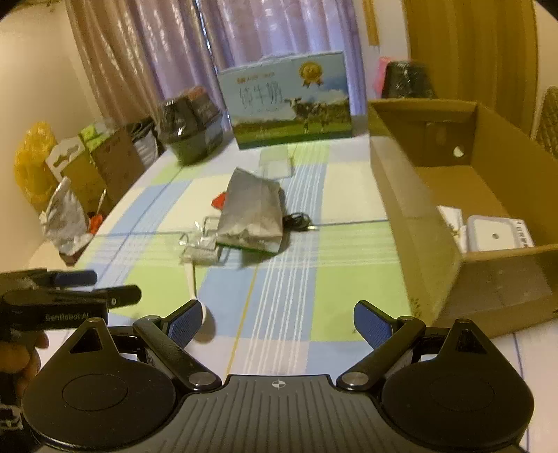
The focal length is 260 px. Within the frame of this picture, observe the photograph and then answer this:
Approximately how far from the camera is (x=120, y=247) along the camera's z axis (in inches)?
16.79

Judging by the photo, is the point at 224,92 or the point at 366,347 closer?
the point at 366,347

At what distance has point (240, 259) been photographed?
34.3 cm

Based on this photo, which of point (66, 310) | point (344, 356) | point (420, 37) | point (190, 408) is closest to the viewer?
point (190, 408)

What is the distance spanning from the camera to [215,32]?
1073 mm

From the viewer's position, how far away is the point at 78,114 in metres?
1.354

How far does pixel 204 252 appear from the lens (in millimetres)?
350

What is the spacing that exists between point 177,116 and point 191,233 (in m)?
0.306

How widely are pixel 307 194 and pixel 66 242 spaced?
1.127 meters

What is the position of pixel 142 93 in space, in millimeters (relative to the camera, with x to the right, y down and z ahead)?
(-877, -960, 1322)

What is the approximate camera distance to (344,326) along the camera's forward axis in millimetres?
243

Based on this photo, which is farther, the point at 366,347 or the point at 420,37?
the point at 420,37

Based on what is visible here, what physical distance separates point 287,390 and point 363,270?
252 millimetres

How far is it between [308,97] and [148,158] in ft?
4.196

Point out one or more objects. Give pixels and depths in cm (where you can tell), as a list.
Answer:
- cardboard box [436,216]: 15.0 cm
- spoon bowl [203,308]

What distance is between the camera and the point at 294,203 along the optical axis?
0.405 meters

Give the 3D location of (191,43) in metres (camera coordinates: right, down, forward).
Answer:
(-0.497, -1.138, 1.118)

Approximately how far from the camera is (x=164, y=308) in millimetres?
305
